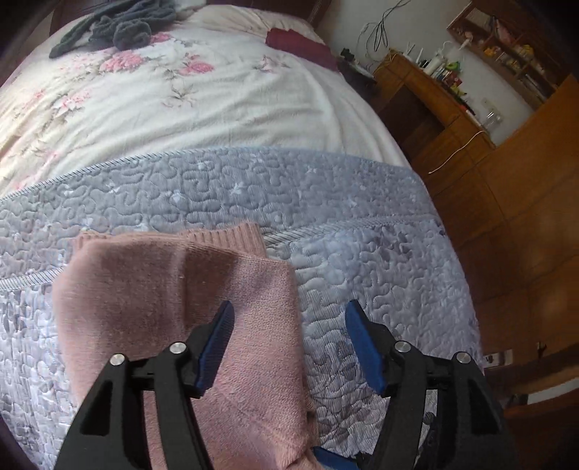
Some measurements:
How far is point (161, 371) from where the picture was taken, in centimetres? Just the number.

5.8

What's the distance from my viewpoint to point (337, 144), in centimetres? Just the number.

42.1

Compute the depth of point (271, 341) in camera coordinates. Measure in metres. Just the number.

0.198

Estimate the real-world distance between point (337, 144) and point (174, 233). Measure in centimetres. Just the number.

35.7

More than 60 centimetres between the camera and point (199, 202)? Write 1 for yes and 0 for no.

0

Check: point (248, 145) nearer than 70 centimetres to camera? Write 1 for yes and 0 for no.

1

